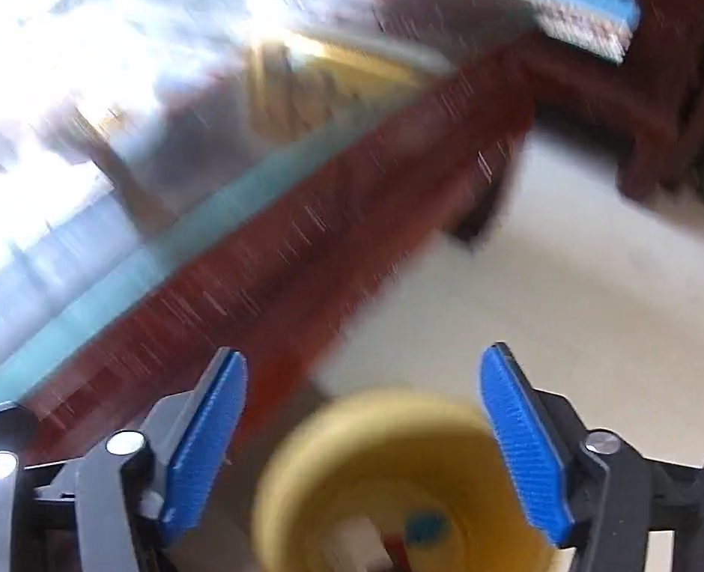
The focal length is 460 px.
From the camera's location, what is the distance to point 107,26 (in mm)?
477

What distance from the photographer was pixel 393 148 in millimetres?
446

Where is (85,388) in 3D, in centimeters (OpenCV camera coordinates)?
(-14.3, 5.9, 21.5)

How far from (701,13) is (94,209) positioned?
3.862 ft

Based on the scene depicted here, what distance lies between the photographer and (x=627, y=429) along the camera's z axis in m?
0.694

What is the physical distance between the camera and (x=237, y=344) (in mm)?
370

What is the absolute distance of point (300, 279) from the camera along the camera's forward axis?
41.0 cm

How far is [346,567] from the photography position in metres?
0.530

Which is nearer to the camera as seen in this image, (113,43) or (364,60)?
(364,60)

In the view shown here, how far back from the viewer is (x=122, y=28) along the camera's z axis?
0.469m

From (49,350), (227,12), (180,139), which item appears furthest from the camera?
(227,12)

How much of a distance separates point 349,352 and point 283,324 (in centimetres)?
39.5

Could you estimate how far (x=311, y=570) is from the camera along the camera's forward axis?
54.3 centimetres

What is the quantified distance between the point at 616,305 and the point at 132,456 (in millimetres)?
984

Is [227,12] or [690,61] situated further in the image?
[690,61]

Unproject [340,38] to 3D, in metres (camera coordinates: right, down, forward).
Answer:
(-0.013, -0.256, 0.429)

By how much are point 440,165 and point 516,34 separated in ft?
0.688
